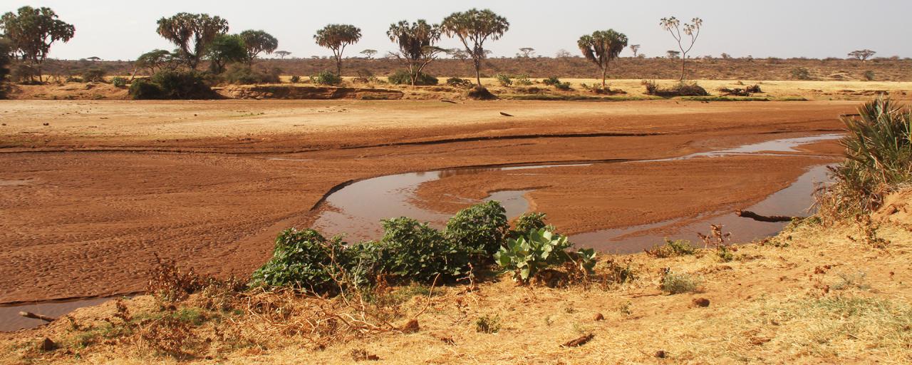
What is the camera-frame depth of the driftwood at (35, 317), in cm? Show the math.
Opposite edges: (19, 312), (54, 320)
Actual span parallel to the image plane ≈ 37.0 cm
Apparent span = √((54 - 19)² + (320 - 312)²) = 36 px
Focal length ≈ 640 px
Distance from the camera = focal length · actual span / apparent span = 640 · 37.0 / 36 = 657.8 cm
